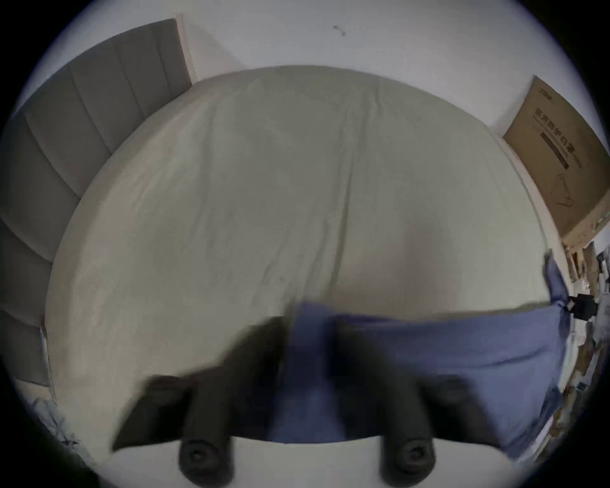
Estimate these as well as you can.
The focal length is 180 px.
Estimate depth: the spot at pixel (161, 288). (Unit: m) Approximately 0.11 m.
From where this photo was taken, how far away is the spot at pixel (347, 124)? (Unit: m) 0.21 m or so.
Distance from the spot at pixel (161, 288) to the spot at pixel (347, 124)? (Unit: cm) Around 28 cm.
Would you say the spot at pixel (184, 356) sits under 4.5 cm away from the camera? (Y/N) N
